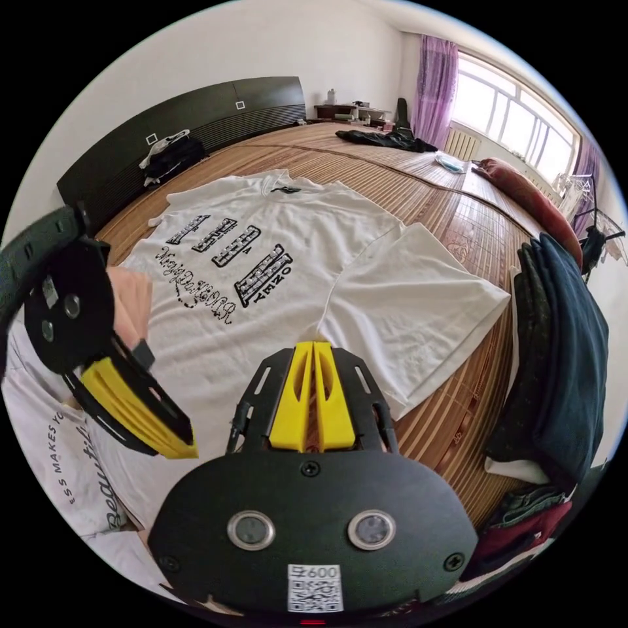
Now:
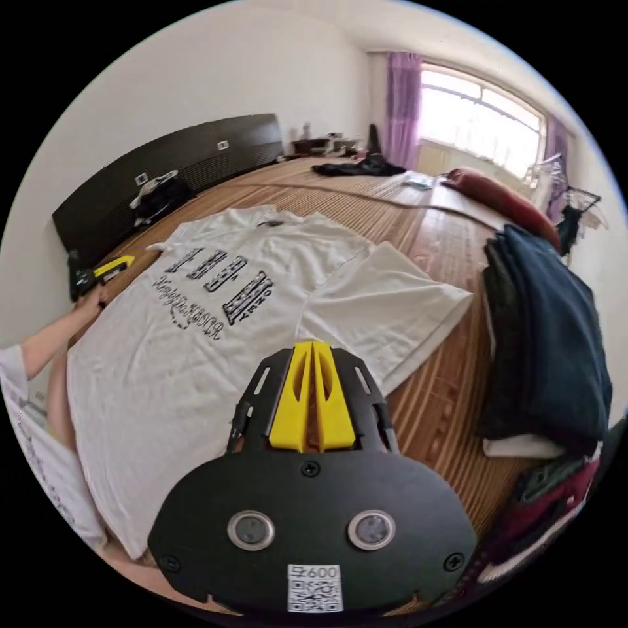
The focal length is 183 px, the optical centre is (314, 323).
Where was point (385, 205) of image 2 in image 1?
[416, 182]
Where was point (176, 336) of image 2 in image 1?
[182, 317]
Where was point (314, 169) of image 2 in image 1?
[338, 134]
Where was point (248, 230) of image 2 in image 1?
[260, 196]
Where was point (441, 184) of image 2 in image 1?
[473, 171]
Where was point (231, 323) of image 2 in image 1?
[244, 305]
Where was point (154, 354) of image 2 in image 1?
[159, 335]
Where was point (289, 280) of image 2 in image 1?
[311, 257]
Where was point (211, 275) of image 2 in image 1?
[220, 247]
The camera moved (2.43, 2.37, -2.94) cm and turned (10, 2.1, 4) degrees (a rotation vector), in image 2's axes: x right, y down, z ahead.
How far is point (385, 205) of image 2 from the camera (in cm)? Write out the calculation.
Match in image 1: (416, 182)
Lens distortion: too large to triangulate
Depth ~ 51.6 cm
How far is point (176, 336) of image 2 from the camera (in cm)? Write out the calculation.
Match in image 1: (182, 317)
Lens distortion: too large to triangulate
Depth ~ 26.6 cm
